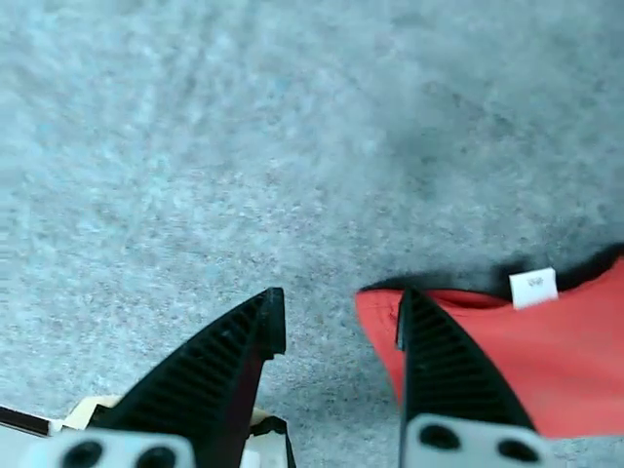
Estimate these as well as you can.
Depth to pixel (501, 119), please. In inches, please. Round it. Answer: It's about 6 inches away.
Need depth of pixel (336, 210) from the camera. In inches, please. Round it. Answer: Depth: 7 inches.
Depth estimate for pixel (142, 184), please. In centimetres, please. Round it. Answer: Depth: 18 centimetres.
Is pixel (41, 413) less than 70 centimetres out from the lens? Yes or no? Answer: Yes.
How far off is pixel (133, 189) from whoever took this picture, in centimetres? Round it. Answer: Its depth is about 18 centimetres.
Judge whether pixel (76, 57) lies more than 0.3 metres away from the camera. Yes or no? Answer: No.
